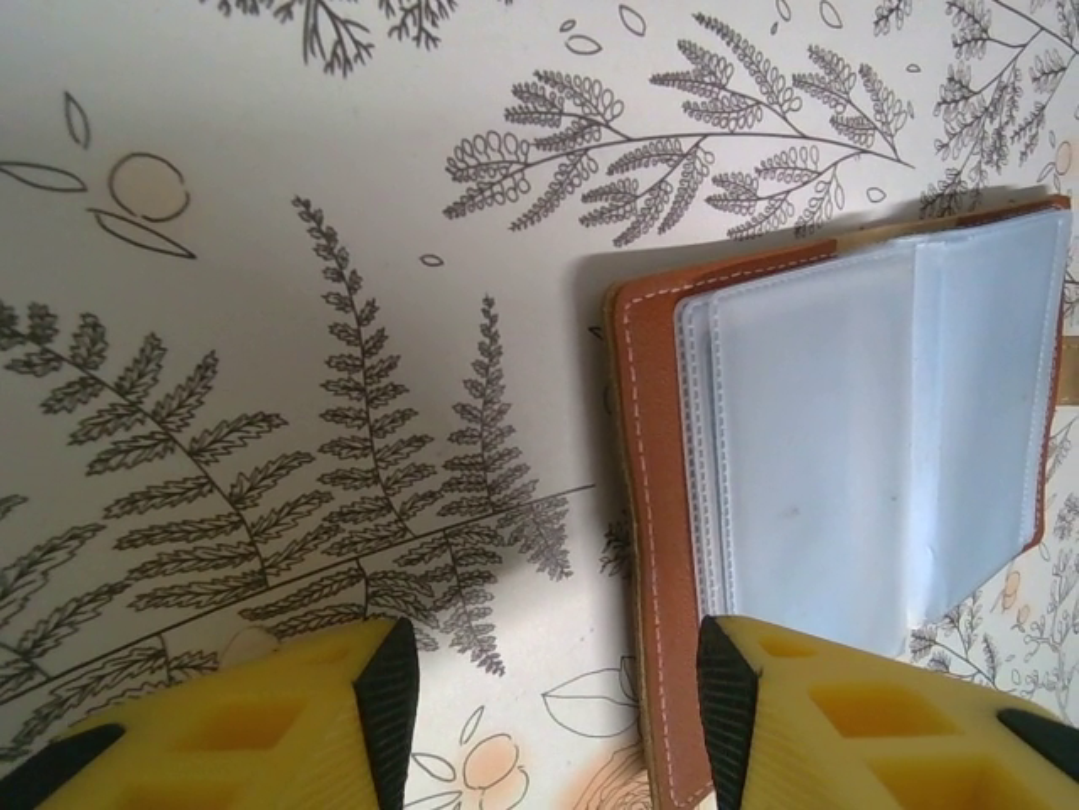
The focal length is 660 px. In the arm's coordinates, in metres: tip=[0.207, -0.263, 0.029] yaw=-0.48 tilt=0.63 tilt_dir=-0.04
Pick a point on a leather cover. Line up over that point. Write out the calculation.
Leather cover: at (643, 304)
Going straight down, the gripper lands at: (503, 602)
Gap right in the image ≈ 0.022 m
Gap up in the image ≈ 0.047 m
Image right, in the arm's axes = (cos(yaw), sin(yaw)) = (cos(-0.48), sin(-0.48)) = (0.887, -0.462)
Image up, in the arm's axes = (-sin(yaw), cos(yaw)) = (0.462, 0.887)
Move = gap right · image right + gap up · image up = 0.022 · (0.887, -0.462) + 0.047 · (0.462, 0.887) = (0.041, 0.032) m
New position = tip + move = (0.207, -0.263) + (0.041, 0.032) = (0.248, -0.231) m
Length of the move = √(0.041² + 0.032²) = 0.052 m
Lined up to begin with (within 0.02 m)? 0.052 ≥ 0.02, so no
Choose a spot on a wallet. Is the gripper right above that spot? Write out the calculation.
Wallet: at (837, 400)
Going straight down, the gripper lands at: (503, 602)
Gap right in the image ≈ 0.068 m
Gap up in the image ≈ 0.028 m
Image right, in the arm's axes = (cos(yaw), sin(yaw)) = (cos(-0.48), sin(-0.48)) = (0.887, -0.462)
Image up, in the arm's axes = (-sin(yaw), cos(yaw)) = (0.462, 0.887)
Move = gap right · image right + gap up · image up = 0.068 · (0.887, -0.462) + 0.028 · (0.462, 0.887) = (0.073, -0.007) m
New position = tip + move = (0.207, -0.263) + (0.073, -0.007) = (0.280, -0.270) m
Length of the move = √(0.073² + (-0.007)²) = 0.073 m
Lined up (within 0.02 m)? 0.073 ≥ 0.02, so no
